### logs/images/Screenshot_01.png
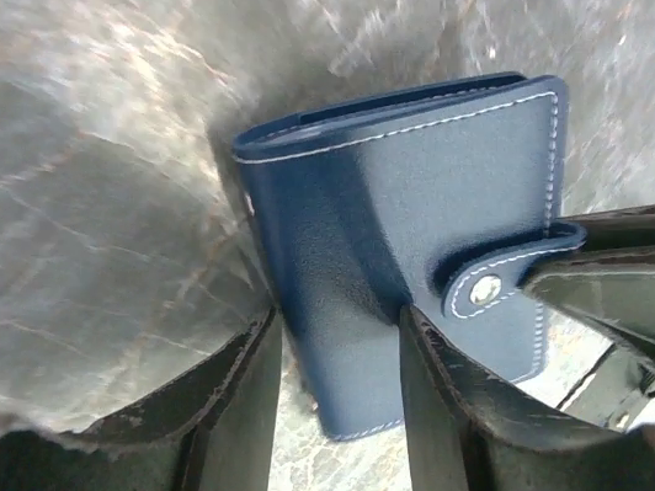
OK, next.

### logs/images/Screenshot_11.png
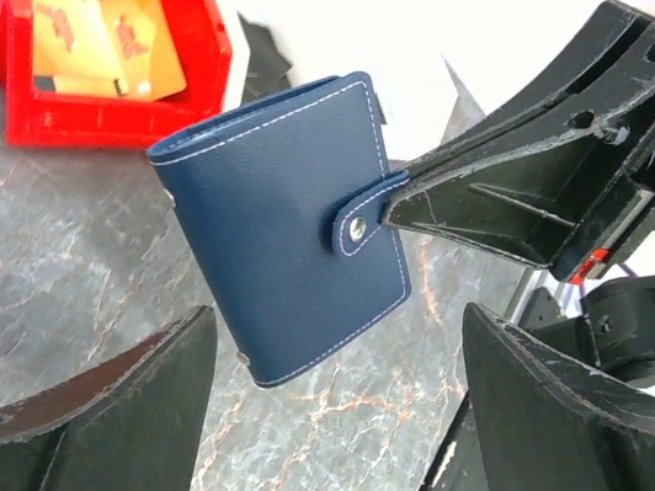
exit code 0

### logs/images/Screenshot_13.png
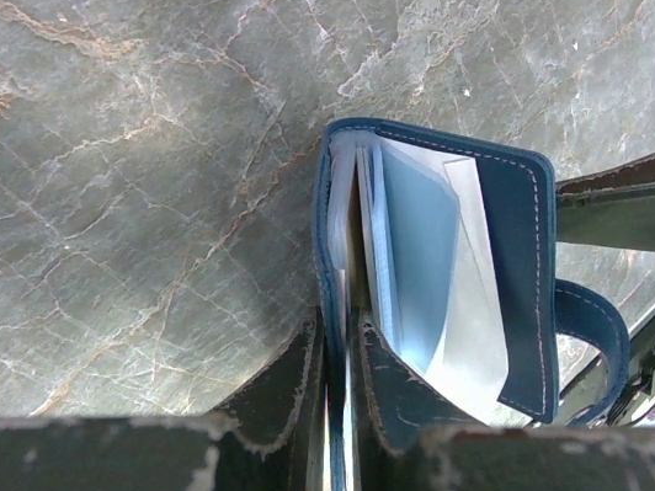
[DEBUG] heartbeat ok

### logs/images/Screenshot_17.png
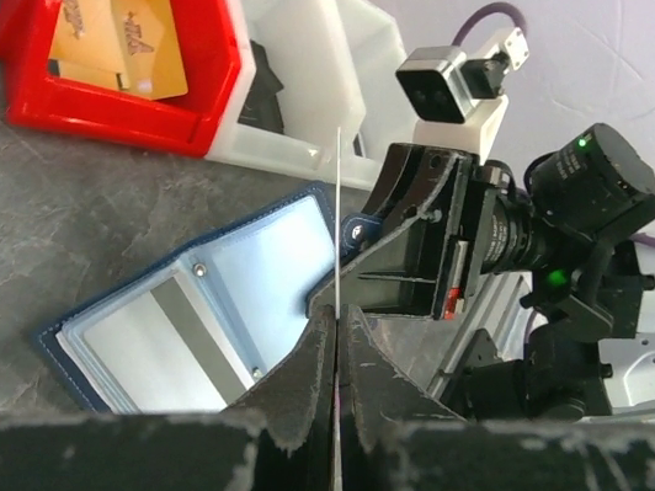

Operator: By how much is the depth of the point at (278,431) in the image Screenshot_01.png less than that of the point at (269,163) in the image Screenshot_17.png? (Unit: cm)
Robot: 22.6
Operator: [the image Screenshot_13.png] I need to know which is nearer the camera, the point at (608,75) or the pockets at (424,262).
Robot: pockets at (424,262)
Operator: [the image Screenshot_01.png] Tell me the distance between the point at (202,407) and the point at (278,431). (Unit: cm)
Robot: 9.8
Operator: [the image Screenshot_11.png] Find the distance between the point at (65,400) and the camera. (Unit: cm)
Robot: 8.8
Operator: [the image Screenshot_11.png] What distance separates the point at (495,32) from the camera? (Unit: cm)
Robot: 67.9
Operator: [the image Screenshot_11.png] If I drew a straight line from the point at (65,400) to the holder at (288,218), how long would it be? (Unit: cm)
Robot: 10.5
